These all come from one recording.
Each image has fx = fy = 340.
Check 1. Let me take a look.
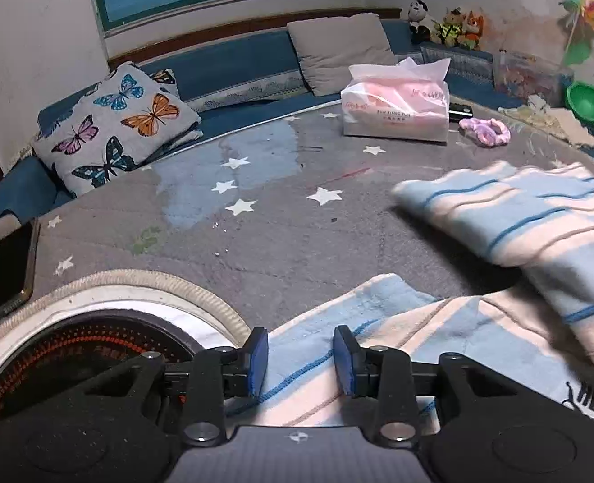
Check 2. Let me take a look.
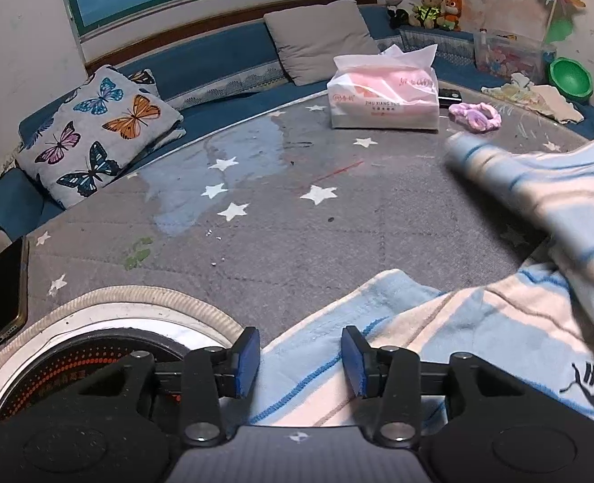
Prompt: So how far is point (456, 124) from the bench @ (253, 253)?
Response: 11.2 in

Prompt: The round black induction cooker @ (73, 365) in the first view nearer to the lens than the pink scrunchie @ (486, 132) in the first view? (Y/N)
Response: Y

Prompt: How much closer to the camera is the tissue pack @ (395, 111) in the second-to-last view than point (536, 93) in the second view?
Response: 28.8 in

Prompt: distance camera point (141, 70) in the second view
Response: 52.0 in

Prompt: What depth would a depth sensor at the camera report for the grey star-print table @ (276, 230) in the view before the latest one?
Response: 10.0 in

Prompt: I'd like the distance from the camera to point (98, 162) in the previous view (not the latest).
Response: 42.5 in

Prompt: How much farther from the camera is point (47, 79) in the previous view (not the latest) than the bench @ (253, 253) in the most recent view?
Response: 38.0 in

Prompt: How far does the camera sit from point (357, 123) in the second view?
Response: 13.9 in

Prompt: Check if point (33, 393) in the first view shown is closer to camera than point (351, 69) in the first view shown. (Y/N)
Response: Y

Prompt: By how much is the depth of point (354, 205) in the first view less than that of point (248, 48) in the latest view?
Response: 50.7 in

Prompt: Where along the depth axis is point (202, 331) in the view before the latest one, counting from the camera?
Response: 7.6 in

